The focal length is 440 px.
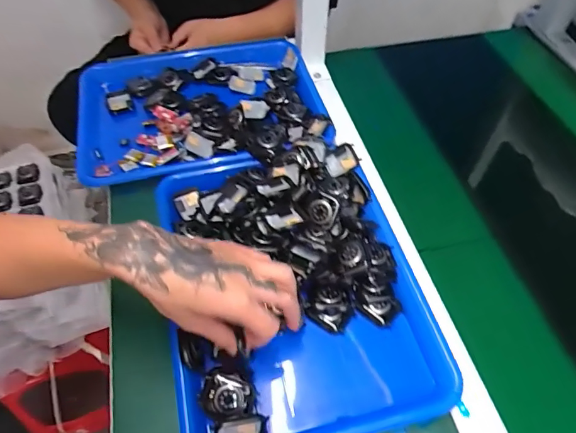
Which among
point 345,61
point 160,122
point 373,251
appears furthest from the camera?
point 345,61

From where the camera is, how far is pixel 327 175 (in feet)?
1.743

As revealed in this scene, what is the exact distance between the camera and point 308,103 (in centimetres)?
65.0

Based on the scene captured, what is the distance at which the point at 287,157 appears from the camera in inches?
20.34

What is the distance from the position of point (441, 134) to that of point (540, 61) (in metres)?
0.223

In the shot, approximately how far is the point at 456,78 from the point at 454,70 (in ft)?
0.068

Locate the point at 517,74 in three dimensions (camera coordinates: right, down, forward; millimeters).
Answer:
(428, -265, 820)

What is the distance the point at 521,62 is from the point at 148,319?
77.3 cm

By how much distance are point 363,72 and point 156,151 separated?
1.412 ft

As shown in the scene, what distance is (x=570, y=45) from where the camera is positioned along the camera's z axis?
28.56 inches

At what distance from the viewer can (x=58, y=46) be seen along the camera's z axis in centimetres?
116.7

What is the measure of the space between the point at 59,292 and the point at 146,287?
0.393 meters

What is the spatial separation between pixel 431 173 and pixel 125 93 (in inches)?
26.57

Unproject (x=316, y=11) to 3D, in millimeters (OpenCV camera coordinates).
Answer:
(42, -302, 646)

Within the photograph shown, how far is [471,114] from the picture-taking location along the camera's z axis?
0.902 m

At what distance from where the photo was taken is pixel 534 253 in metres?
0.962

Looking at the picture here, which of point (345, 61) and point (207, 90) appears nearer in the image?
point (207, 90)

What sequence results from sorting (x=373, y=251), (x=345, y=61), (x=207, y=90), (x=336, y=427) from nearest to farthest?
(x=336, y=427) < (x=373, y=251) < (x=207, y=90) < (x=345, y=61)

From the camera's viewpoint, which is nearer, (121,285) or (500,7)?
(121,285)

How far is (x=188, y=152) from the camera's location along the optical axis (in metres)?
0.563

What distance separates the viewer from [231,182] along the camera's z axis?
20.34 inches

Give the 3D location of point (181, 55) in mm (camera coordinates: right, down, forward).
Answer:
(-169, -256, 696)

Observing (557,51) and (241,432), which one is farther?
(557,51)
